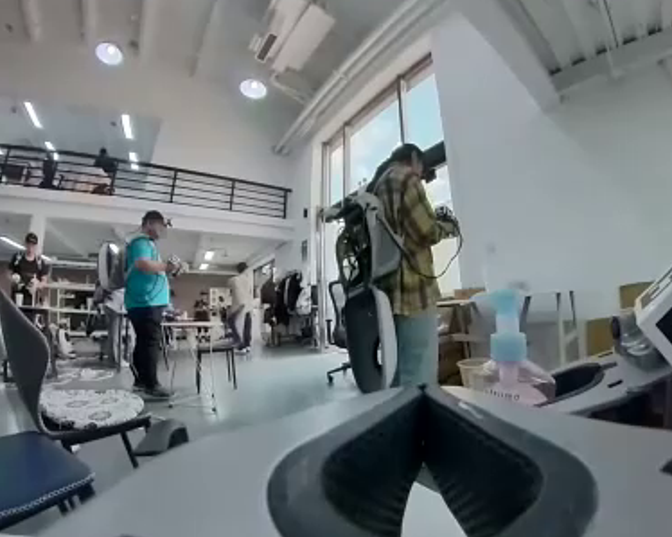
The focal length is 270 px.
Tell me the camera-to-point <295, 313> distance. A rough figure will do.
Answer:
529 cm
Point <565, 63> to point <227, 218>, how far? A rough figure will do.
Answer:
598 cm
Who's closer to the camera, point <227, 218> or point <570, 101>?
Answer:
Point <570, 101>
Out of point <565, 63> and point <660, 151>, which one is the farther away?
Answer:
Point <565, 63>
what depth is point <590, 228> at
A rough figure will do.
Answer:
144 cm
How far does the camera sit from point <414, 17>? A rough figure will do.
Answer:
281 cm
